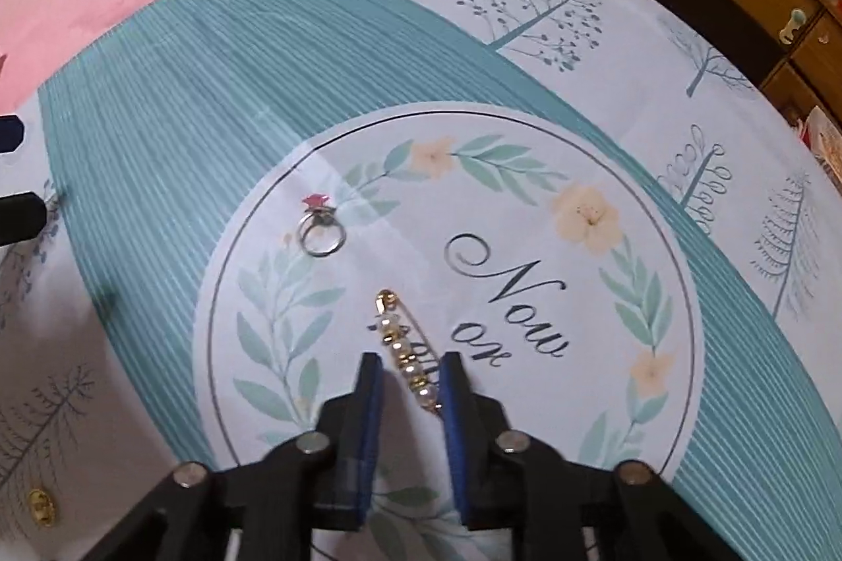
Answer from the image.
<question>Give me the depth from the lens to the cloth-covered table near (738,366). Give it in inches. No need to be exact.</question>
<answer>Around 5 inches.</answer>
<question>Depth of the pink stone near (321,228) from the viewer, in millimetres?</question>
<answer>Looks like 151 millimetres.</answer>
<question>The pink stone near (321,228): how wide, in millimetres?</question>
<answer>Around 16 millimetres across.</answer>
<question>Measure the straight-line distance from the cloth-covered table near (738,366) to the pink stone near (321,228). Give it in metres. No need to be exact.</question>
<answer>The distance is about 0.20 metres.</answer>
